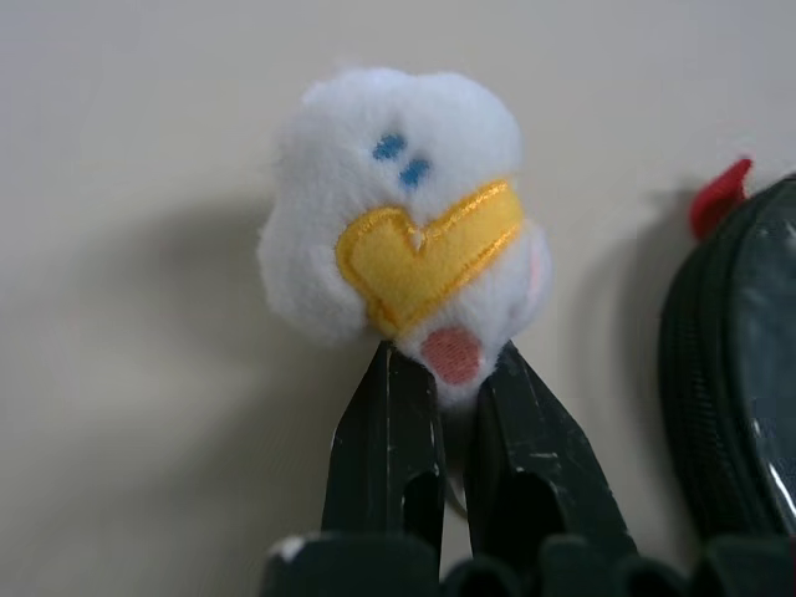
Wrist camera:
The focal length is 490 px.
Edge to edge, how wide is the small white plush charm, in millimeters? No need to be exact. 50 millimetres
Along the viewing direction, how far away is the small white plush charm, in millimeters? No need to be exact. 74 millimetres
